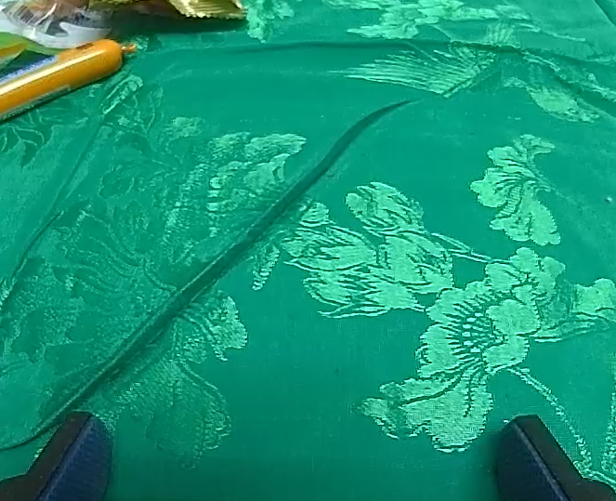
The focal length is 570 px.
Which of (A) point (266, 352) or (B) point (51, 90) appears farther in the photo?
(B) point (51, 90)

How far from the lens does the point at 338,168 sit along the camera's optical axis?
6.96 inches

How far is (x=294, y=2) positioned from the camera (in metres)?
0.266

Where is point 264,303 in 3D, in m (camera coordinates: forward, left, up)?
(0.142, 0.011, -0.013)

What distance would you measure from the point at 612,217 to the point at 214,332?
0.126m

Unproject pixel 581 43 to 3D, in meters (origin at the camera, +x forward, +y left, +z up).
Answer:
(0.247, -0.135, 0.103)

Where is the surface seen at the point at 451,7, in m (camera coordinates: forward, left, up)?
(0.265, -0.072, 0.122)

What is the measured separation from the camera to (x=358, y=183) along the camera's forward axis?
0.172 metres

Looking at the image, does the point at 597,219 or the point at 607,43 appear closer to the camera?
the point at 597,219

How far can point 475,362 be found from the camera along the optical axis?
0.130m

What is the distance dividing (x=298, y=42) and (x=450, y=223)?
0.119m

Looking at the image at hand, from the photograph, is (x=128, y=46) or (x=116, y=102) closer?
(x=116, y=102)

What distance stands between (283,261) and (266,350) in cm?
2.8

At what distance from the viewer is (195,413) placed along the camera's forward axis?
122mm

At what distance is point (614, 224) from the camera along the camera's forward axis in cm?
16.1

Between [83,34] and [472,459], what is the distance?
248 mm

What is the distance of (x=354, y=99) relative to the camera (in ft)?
0.667

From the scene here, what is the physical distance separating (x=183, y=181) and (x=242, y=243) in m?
0.034

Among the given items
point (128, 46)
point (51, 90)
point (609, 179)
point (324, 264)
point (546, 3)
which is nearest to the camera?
point (324, 264)

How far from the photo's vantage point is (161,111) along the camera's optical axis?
200 mm

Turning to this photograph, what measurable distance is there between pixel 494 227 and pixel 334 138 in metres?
0.061

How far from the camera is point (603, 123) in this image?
0.653ft

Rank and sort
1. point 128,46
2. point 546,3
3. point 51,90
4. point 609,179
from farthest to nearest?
point 546,3, point 128,46, point 51,90, point 609,179
